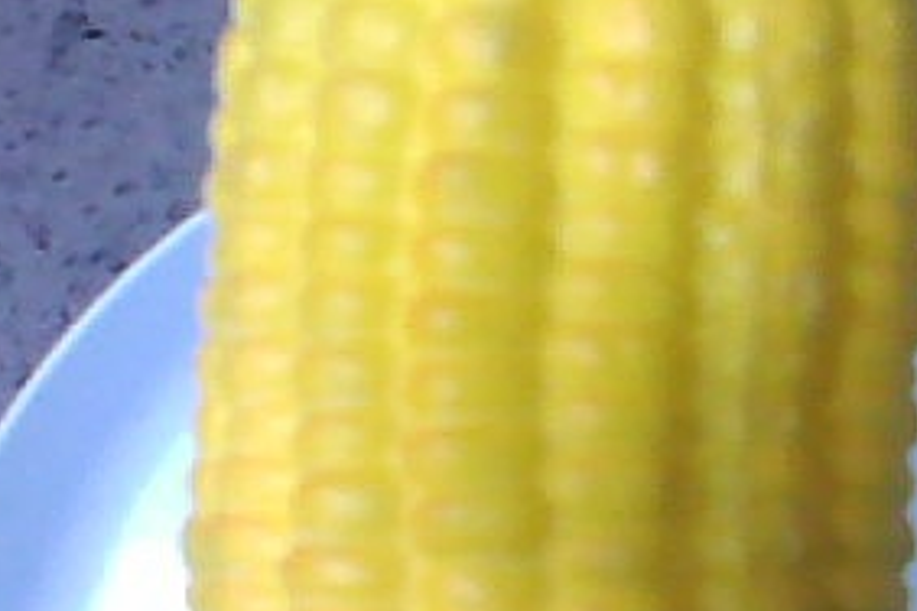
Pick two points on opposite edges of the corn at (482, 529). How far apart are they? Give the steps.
True size ≈ 4.1 cm
Opposite edges: (197, 513), (905, 553)
Apparent size = √((905 − 197)² + (553 − 513)²) = 709 px
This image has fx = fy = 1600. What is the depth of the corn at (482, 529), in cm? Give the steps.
Depth = focal length × true size / apparent size = 1600 × 4.1 / 709 = 9.3 cm
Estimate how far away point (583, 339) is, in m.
0.085
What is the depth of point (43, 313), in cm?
23.0
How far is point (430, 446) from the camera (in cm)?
8.5
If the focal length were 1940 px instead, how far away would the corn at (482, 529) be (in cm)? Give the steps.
Depth = focal length × true size / apparent size = 1940 × 4.1 / 709 = 11.2 cm
